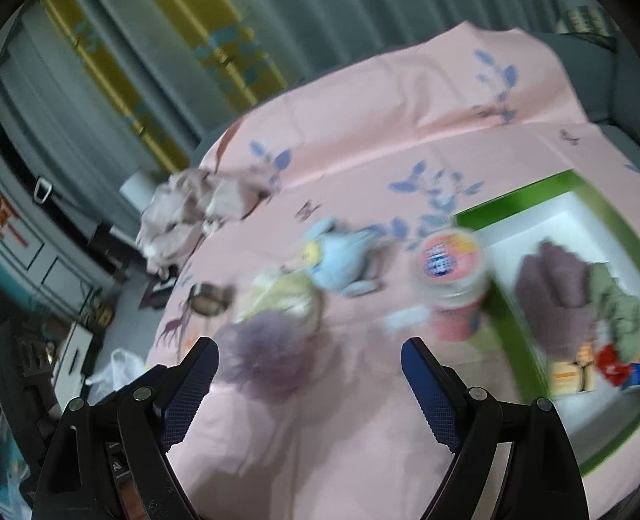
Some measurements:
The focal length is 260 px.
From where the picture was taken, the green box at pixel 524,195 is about 8.7 inches away.
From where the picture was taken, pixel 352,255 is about 10.4 inches away.
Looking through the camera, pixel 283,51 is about 28.8 inches away.
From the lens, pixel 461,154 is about 15.7 inches away.
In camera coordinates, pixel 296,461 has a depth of 8.3 inches.
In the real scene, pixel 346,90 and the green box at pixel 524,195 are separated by 17.1 inches, point to point.
